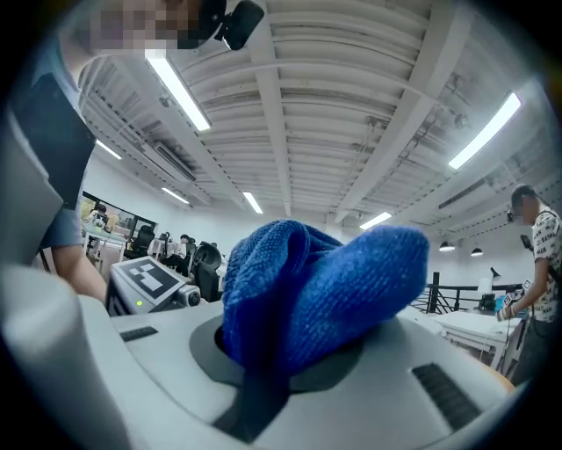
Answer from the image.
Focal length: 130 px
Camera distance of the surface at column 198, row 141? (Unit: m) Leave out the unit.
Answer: 2.05
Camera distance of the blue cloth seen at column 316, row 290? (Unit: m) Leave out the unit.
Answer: 0.08
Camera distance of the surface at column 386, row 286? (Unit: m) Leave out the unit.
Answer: 0.06
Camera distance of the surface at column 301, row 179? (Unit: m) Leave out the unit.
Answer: 2.69
